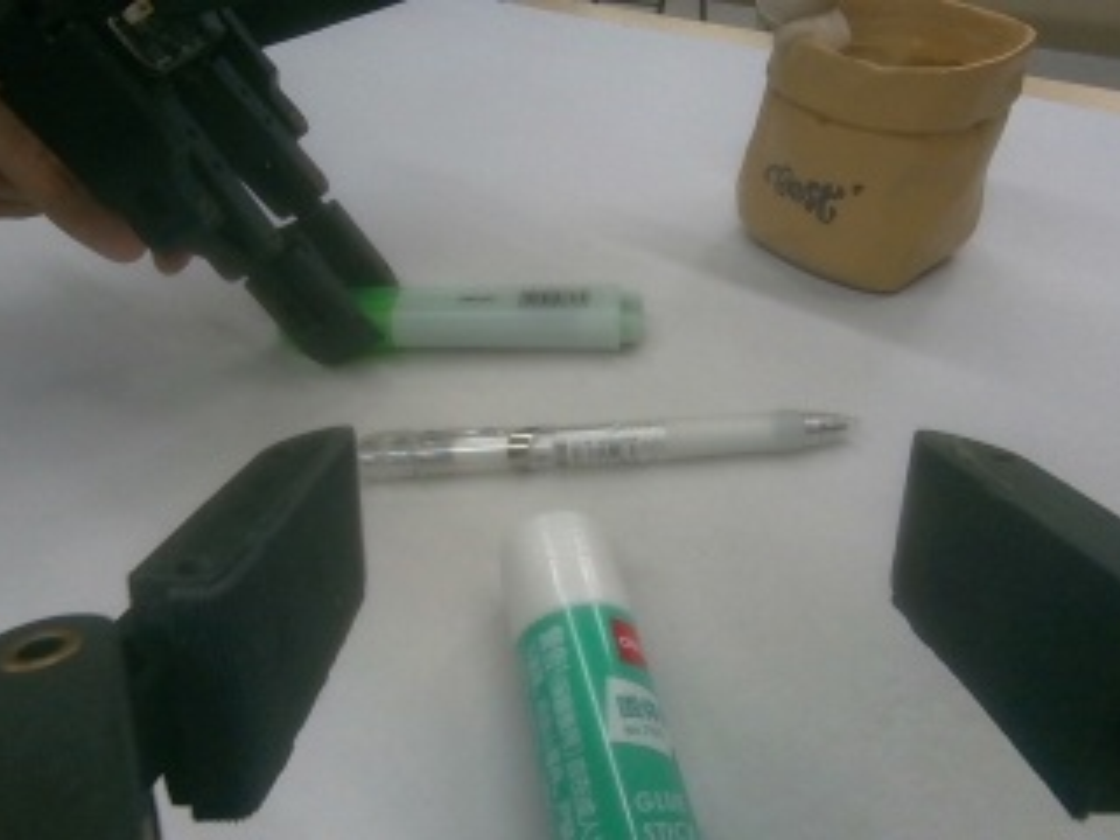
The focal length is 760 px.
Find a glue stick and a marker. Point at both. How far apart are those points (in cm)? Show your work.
Glue stick: pixel (607, 768), depth ~ 12.7 cm
Marker: pixel (547, 316), depth ~ 25.0 cm
Gap in the image plane ~ 9.3 cm
Depth gap = 25.0 - 12.7 = 12.3 cm
Distance = sqrt(gap in the image plane**2 + depth gap**2) = sqrt(9.3**2 + 12.3**2) = 15.4 cm
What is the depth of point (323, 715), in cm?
16.5
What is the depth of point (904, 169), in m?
0.237
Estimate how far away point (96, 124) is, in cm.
18.4
